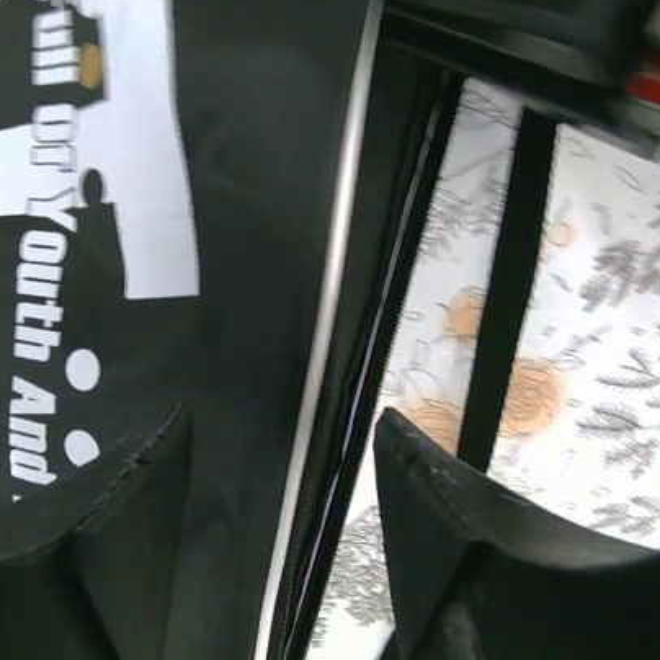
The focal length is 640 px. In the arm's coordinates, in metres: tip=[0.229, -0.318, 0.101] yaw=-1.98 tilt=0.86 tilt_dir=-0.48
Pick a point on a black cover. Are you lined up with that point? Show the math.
Black cover: pixel (59, 124)
Going straight down, the gripper lands at: (263, 389)
Gap right in the image ~ -0.062 m
Gap up in the image ~ 0.081 m
Image right, in the arm's axes = (cos(yaw), sin(yaw)) = (cos(-1.98), sin(-1.98)) = (-0.398, -0.917)
Image up, in the arm's axes = (-sin(yaw), cos(yaw)) = (0.917, -0.398)
Move = gap right * image right + gap up * image up = -0.062 * (-0.398, -0.917) + 0.081 * (0.917, -0.398) = (0.099, 0.025) m
Goal = tip + move = (0.229, -0.318) + (0.099, 0.025) = (0.328, -0.293) m
Distance to move = sqrt(0.099**2 + 0.025**2) = 0.102 m
Lined up (within 0.02 m)? 0.102 >= 0.02, so no
